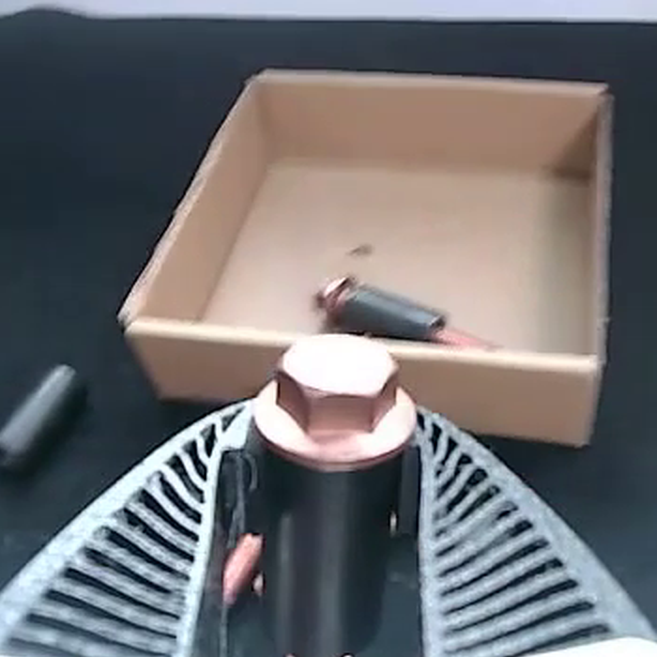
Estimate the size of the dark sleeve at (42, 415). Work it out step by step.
True span ≈ 4.4 cm
Opposite edges: (0, 468), (76, 373)
Apparent span = √((76 - 0)² + (468 - 373)²) = 122 px
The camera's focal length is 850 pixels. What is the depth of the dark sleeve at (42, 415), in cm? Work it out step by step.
Depth = focal length × true span / apparent span = 850 × 4.4 / 122 = 30.7 cm
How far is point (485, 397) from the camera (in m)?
0.29
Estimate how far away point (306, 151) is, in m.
0.43
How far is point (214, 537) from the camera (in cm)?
10.1
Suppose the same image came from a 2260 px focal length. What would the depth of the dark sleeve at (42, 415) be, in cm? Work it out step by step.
Depth = focal length × true span / apparent span = 2260 × 4.4 / 122 = 81.5 cm
